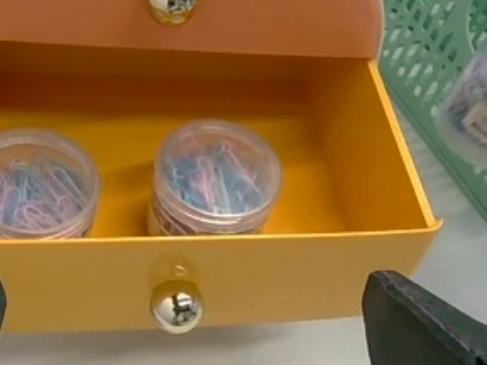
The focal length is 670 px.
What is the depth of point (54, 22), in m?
0.295
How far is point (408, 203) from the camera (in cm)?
29.6
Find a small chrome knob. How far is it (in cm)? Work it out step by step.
Pixel: (173, 0)
Opposite edges: (149, 2), (195, 2)
Size in pixels = 195 - 149 = 46 px
True size ≈ 1.9 cm
Depth = focal length × true size / size in pixels = 670 × 1.9 / 46 = 27.7 cm
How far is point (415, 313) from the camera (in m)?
0.114
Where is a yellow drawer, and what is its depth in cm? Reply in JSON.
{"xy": [354, 215], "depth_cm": 35.1}
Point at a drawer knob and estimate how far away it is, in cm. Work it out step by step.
Pixel: (176, 308)
Opposite edges: (176, 281), (176, 333)
Size in pixels = 333 - 281 = 52 px
True size ≈ 2.2 cm
Depth = focal length × true size / size in pixels = 670 × 2.2 / 52 = 28.3 cm
